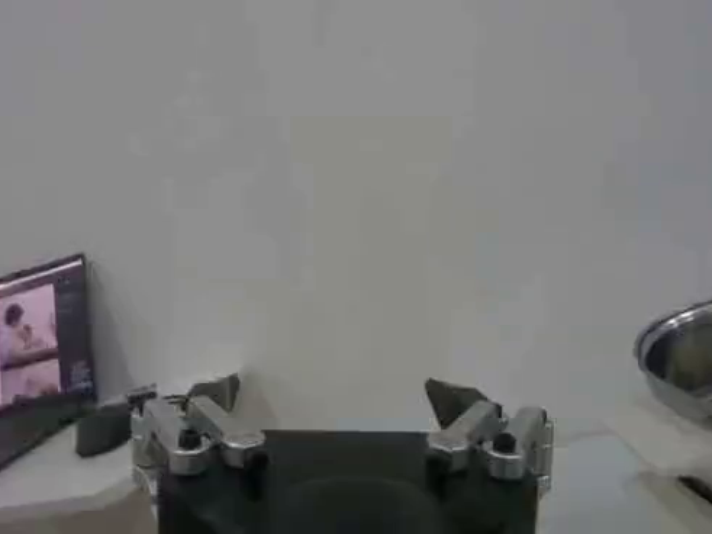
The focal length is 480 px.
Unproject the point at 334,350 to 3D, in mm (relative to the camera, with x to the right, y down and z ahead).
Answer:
(-36, 130, 749)

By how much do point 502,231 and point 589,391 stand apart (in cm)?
25.2

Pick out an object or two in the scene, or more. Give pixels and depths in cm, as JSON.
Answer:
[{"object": "laptop", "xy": [9, 340], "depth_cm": 79.8}]

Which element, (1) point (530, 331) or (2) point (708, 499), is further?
(1) point (530, 331)

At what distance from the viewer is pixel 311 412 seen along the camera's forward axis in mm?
767

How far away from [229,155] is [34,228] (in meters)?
0.41

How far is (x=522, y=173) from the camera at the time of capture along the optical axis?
672 millimetres

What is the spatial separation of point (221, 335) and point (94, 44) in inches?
21.21

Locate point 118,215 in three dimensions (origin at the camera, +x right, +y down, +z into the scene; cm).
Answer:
(-41.2, -8.9, 79.0)

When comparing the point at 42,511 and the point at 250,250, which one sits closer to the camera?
the point at 42,511

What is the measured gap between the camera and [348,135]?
2.326 feet

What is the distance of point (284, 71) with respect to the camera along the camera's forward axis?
0.72 metres

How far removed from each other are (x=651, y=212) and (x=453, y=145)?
0.868 feet

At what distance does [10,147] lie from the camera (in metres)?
0.82

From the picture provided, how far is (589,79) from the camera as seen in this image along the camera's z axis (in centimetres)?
64.0

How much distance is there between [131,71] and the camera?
0.76m

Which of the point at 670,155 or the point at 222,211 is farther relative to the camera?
the point at 222,211

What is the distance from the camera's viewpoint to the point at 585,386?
694 mm
